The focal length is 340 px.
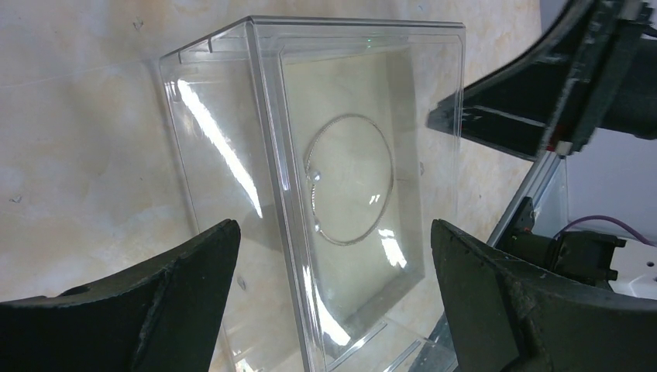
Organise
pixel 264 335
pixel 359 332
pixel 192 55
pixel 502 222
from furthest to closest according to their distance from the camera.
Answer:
pixel 502 222 > pixel 359 332 > pixel 264 335 > pixel 192 55

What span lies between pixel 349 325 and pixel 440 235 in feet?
0.700

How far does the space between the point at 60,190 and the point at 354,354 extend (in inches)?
11.12

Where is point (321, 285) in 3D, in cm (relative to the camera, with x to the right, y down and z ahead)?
(-1.0, 8.4, 28.3)

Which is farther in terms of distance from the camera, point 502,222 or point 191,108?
point 502,222

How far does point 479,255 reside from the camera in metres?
0.101

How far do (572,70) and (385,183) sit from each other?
166mm

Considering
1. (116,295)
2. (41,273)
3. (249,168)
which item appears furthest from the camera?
(249,168)

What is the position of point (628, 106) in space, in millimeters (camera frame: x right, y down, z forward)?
(177, -48, 198)

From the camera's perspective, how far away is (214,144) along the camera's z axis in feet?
0.677

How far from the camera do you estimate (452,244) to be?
123mm

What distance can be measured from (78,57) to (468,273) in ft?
0.634

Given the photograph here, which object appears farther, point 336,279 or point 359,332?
point 359,332

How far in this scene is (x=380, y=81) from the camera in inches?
11.32

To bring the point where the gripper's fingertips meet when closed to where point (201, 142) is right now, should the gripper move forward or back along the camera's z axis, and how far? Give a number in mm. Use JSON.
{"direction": "forward", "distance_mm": 52}

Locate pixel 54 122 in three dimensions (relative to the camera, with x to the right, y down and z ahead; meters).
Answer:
(-0.130, -0.030, 0.154)

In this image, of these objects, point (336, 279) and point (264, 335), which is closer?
point (264, 335)

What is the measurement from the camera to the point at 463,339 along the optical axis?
11.2 cm

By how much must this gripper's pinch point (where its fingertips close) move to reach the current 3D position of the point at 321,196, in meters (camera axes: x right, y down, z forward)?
(-0.010, -0.011, 0.117)

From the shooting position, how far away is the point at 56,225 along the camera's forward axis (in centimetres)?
16.0

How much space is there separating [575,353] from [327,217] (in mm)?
218

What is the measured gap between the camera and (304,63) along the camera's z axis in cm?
23.3

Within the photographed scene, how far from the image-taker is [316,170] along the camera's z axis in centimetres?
25.8

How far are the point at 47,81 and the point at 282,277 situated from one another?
7.16 inches

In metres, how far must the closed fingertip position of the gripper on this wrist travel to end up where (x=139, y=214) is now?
0.113

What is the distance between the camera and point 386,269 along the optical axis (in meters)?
0.343

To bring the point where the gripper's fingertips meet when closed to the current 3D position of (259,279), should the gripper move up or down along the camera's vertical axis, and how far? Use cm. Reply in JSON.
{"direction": "down", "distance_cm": 4.8}
